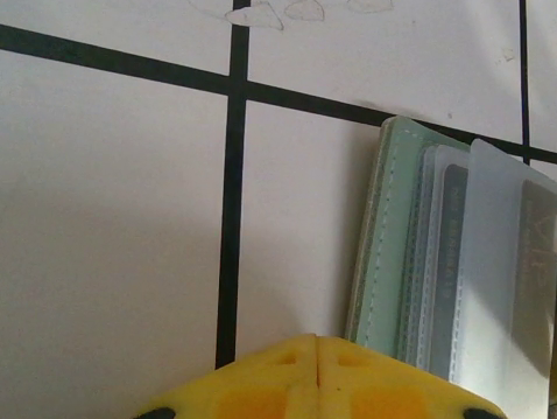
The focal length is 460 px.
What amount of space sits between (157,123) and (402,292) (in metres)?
0.060

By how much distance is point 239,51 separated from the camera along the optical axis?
91 mm

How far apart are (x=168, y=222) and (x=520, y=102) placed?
117 mm

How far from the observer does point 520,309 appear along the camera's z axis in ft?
0.367

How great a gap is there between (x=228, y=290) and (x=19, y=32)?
0.055 meters

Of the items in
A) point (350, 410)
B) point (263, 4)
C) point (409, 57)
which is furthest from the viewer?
point (409, 57)

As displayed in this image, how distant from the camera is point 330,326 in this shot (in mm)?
100

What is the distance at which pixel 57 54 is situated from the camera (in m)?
0.075

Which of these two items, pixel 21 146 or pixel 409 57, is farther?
pixel 409 57

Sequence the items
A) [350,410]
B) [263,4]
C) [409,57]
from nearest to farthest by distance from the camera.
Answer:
[350,410] → [263,4] → [409,57]

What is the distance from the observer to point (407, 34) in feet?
0.379

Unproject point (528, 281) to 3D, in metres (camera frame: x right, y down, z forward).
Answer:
(0.064, 0.018, 0.114)

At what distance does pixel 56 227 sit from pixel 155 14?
0.134ft

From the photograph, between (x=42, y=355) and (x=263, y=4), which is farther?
(x=263, y=4)

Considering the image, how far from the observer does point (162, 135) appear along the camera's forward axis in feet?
0.273

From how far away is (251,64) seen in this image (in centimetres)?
9.2

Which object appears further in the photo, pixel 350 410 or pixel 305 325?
pixel 305 325

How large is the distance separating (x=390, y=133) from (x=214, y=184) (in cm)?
4.0

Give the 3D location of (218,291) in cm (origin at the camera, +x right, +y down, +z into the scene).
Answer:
(-1.1, 1.5, 8.8)

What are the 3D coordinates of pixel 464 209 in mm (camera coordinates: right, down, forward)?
(42, 0, 101)

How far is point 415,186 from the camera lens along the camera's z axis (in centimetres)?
10.1

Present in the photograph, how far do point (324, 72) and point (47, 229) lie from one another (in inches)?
2.51

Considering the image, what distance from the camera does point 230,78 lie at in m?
0.090
